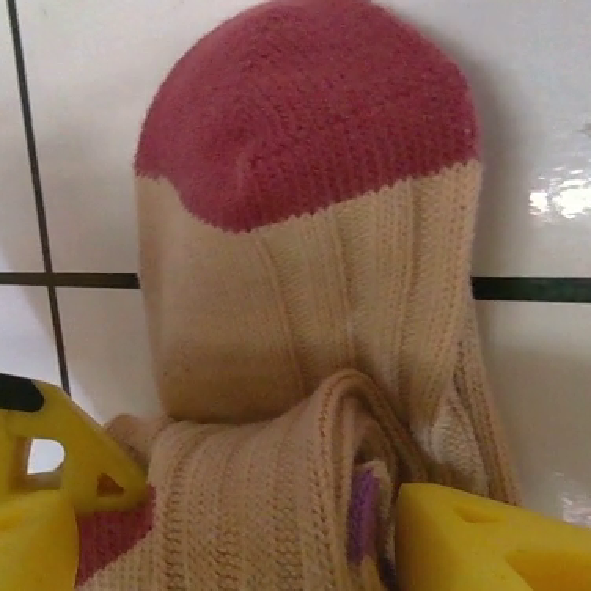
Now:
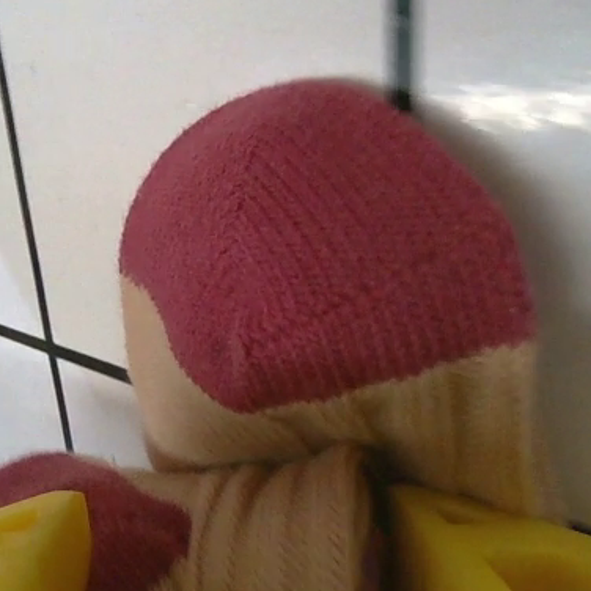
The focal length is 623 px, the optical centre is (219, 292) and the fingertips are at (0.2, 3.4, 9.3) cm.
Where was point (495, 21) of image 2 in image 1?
out of view
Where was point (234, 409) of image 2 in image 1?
[234, 228]
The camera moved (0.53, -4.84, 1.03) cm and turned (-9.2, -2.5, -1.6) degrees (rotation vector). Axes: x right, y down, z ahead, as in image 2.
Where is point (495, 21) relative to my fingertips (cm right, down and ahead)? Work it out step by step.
Same point in image 1: out of view, so can't triangulate
Depth by eye ≈ 7.3 cm
Right of the camera = (x - centre x) * depth / focal length = (495 - 219) * 7.3 / 623 = 3.2 cm
Down from the camera = (y - centre y) * depth / focal length = (21 - 292) * 7.3 / 623 = -3.2 cm
Offset = (right, down, depth) - fingertips = (3.2, -3.2, 7.3) - (0.2, 3.4, 9.3) = (3.0, -6.6, -2.0) cm
If I closed now, would that point be between the fingertips? no
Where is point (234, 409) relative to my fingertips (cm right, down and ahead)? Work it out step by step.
Same point in image 1: (234, 228)
Lens distortion: small
With the camera's turn undone = (234, 228) rotated by (9.2, 2.5, 1.6) degrees = (265, 125)
Shift in y = 125 - 409 = -284 px
Pixels from centre = 125 - 292 = -167 px
Depth = (focal length * move down - pixels from centre * move ahead) / shift = (623 * (-4.84) - (-167) * 1.03) / (-284) = (-3015.32 - (-172.01)) / (-284) = -2843.31 / (-284) = 10.0 cm
Right of the camera = (x - centre x) * depth / focal length = (234 - 219) * 10.0 / 623 = 0.2 cm
Down from the camera = (y - centre y) * depth / focal length = (409 - 292) * 10.0 / 623 = 1.9 cm
Offset = (right, down, depth) - fingertips = (0.2, 1.9, 10.0) - (0.2, 3.4, 9.3) = (0.0, -1.5, 0.7) cm
If I closed now, would that point be between the fingertips? maybe
